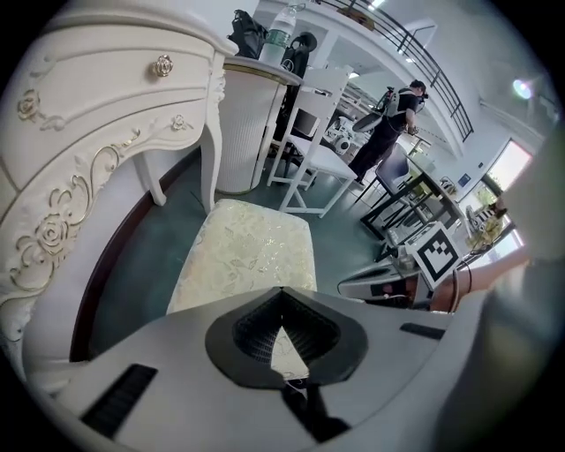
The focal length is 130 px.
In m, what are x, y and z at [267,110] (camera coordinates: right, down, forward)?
(-0.069, -0.544, 0.523)

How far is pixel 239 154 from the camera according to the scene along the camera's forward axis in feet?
2.13

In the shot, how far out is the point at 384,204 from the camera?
1.04 m

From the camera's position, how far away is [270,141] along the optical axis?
731 mm

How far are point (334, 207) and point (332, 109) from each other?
3.029ft

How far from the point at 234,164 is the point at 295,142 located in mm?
381

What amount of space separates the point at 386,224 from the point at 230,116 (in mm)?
1770

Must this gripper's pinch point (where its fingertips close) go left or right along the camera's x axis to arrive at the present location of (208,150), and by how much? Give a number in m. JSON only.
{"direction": "left", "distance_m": 0.253}

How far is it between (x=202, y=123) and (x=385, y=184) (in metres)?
1.47

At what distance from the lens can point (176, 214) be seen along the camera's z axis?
65.9 cm

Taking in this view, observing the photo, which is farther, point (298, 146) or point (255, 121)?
point (298, 146)

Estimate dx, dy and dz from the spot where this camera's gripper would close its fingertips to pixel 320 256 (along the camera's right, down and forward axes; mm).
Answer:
(253, 160, 740)

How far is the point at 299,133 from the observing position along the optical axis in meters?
0.85

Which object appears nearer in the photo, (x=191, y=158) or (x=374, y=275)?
(x=374, y=275)

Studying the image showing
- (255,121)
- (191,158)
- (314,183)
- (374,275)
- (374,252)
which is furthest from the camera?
(314,183)

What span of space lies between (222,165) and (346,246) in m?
1.03

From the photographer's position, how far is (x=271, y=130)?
65.6cm

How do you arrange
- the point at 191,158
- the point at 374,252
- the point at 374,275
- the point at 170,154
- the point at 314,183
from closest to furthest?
the point at 374,275
the point at 170,154
the point at 191,158
the point at 374,252
the point at 314,183

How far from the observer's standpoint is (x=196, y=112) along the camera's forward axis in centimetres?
20.3

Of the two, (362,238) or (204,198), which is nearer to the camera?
(204,198)

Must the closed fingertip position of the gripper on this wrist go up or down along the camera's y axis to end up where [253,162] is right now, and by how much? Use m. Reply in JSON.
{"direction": "up", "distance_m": 0.423}

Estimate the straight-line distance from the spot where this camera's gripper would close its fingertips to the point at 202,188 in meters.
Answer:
0.57

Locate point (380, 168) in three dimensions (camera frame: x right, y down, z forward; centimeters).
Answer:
(106.3, -60.7, 118.6)

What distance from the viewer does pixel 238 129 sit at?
21.14 inches

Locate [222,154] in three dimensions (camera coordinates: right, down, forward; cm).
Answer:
(-31.0, -37.2, 62.5)

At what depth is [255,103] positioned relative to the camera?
0.46 m

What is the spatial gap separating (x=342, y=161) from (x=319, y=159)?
27.5 cm
